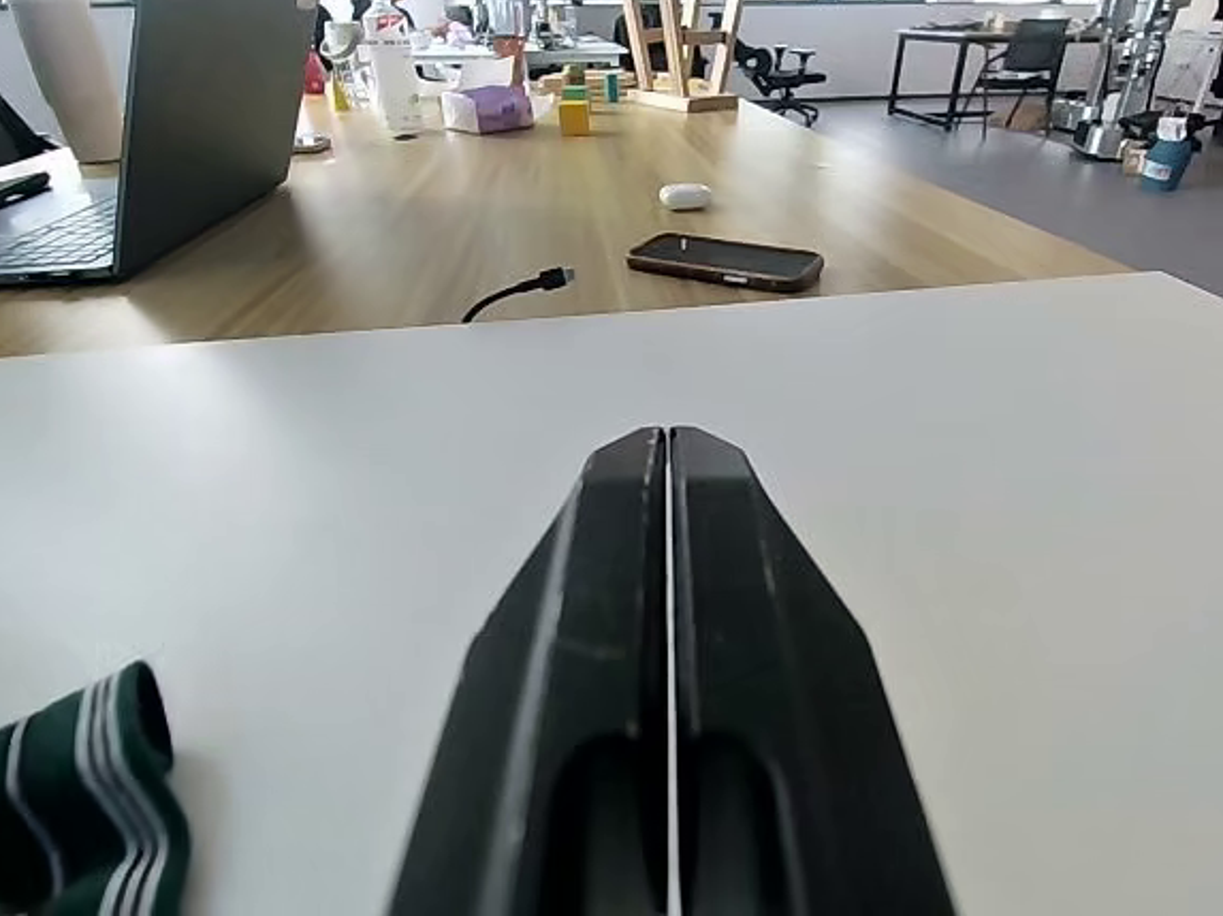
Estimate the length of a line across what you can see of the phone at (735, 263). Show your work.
Physical size ≈ 15.5 cm
Opposite edges: (633, 248), (817, 275)
Size in the image = √((817 − 633)² + (275 − 248)²) = 186 px
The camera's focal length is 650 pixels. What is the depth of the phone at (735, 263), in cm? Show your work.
Depth = focal length × physical size ÷ size in the image = 650 × 15.5 ÷ 186 = 54.2 cm
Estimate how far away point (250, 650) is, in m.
0.196
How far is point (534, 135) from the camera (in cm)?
115.0
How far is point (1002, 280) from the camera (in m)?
0.497
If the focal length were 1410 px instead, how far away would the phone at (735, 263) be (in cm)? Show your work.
Depth = focal length × physical size ÷ size in the image = 1410 × 15.5 ÷ 186 = 117.5 cm
